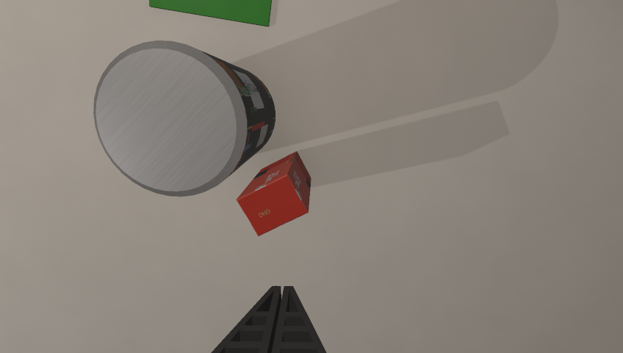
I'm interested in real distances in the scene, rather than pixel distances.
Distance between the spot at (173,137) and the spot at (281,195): 6.6 cm
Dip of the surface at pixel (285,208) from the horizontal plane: 0°
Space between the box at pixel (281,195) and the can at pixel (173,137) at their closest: 1.4 cm
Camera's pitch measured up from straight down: 14°
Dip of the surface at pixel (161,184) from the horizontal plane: 0°
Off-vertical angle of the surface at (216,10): 90°
